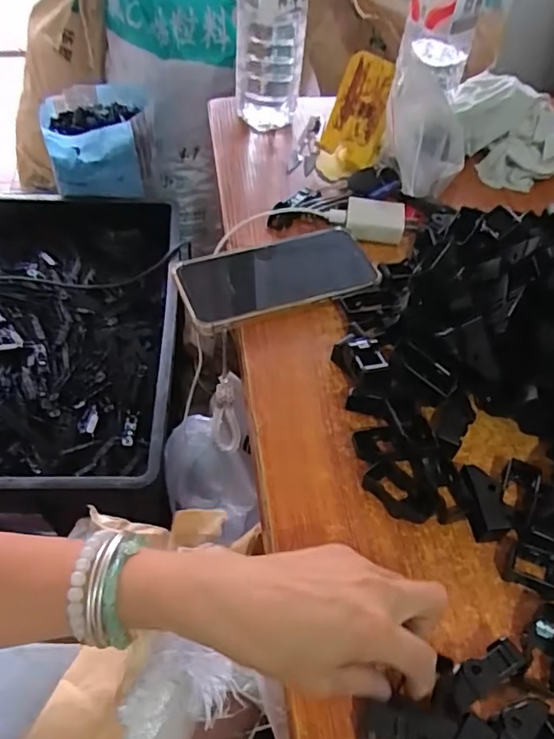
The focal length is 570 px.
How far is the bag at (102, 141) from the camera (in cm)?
104.5
